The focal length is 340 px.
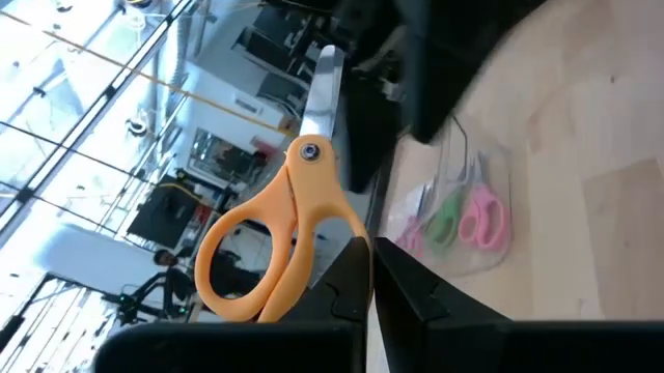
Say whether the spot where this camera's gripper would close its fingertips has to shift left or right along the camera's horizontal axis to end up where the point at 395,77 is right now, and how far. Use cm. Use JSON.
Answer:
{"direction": "right", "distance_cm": 2.4}

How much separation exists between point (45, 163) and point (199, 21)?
8.148 ft

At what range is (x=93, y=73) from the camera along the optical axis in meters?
3.928

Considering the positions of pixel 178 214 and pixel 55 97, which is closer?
pixel 178 214

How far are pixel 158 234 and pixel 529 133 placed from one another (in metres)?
2.779

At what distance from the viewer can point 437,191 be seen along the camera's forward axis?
445mm

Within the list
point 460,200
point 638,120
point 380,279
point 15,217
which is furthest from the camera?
point 15,217

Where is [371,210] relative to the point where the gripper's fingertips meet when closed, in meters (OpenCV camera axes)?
(0.050, 0.015, 0.437)

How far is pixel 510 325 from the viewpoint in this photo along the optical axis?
0.035 meters

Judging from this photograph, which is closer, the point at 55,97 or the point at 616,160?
the point at 616,160

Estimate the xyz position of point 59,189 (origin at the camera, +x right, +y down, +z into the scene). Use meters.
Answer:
(-3.060, -0.007, 3.698)

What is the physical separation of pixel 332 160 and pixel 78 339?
4.310 metres

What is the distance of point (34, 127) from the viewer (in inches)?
139.40

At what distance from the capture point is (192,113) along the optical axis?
4.595 m

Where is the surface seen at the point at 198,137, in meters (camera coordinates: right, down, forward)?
(-1.868, -0.721, 4.603)

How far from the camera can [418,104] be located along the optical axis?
4.60 inches

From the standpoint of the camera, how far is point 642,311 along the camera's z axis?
0.203m

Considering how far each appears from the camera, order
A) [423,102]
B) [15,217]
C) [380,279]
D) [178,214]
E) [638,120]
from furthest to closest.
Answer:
[15,217], [178,214], [638,120], [423,102], [380,279]

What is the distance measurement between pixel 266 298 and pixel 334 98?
0.109 metres

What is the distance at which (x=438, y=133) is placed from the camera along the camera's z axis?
4.66 inches

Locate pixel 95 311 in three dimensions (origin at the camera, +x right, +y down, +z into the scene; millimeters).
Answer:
(-2404, 1226, 3348)

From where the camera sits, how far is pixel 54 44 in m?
3.616

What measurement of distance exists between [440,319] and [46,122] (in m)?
4.812

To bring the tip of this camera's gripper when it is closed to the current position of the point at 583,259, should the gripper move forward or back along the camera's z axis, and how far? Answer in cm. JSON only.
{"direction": "forward", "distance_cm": 13.6}

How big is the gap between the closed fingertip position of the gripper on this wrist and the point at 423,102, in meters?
0.055

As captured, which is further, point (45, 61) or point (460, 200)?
point (45, 61)

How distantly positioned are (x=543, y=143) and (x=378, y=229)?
27.1 centimetres
